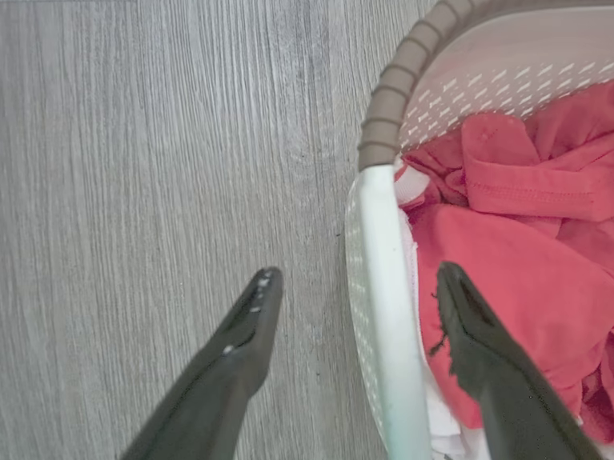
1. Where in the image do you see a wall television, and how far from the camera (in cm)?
I can't find the wall television in this picture.
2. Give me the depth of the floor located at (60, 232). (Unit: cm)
24.4 centimeters
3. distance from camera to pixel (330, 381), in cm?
25.3 centimeters
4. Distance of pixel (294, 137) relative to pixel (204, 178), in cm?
6.2 centimeters
